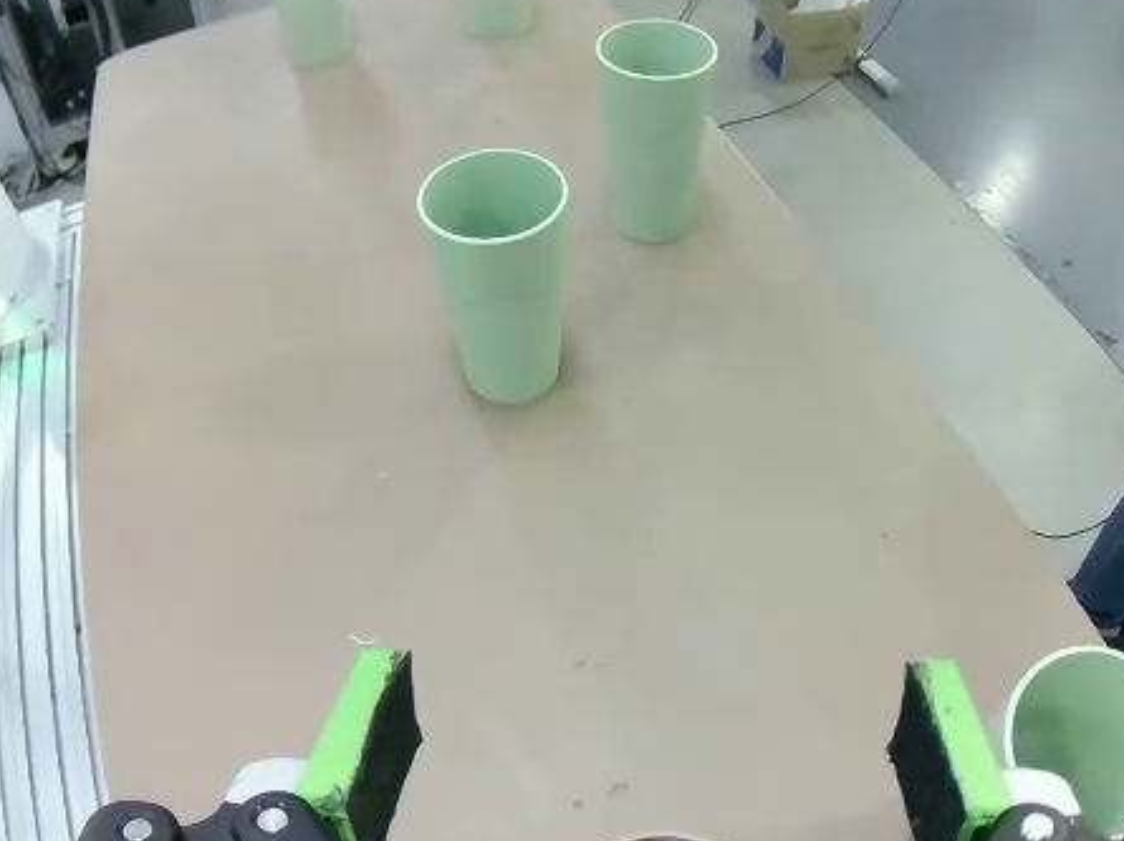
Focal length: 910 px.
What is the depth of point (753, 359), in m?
0.648
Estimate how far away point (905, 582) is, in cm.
53.5
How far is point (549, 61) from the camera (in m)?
0.906
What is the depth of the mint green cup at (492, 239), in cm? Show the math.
Real span ≈ 16.8 cm
Edge pixels: (492, 150), (492, 400)
Apparent span = 400 - 150 = 250 px
Depth = focal length × real span / apparent span = 910 × 16.8 / 250 = 61.2 cm
